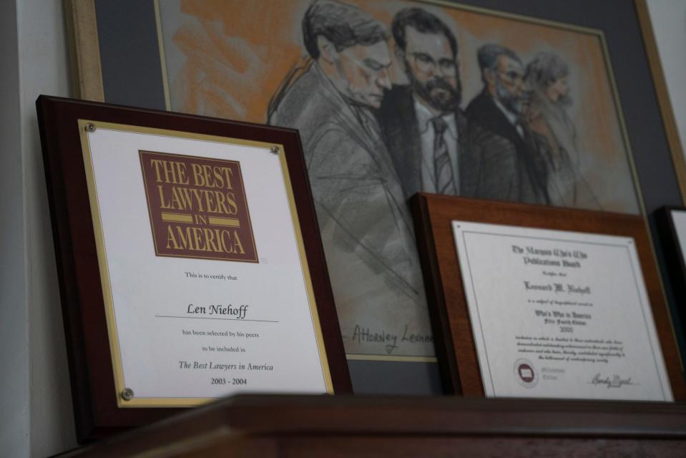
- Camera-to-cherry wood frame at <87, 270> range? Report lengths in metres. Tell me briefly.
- 1.38m, roughly.
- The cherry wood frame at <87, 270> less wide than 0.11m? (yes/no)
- No.
